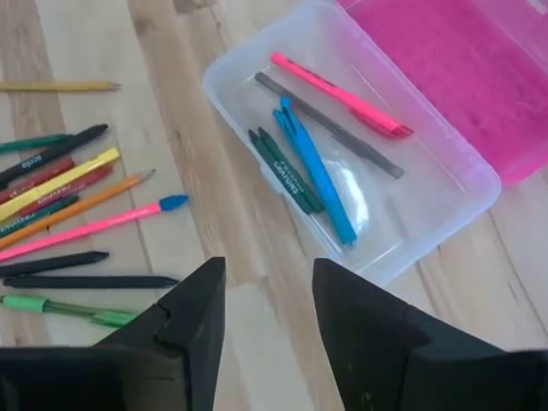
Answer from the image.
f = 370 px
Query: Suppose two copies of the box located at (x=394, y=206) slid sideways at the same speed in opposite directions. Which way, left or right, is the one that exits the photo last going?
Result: left
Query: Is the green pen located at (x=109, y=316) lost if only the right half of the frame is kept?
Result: yes
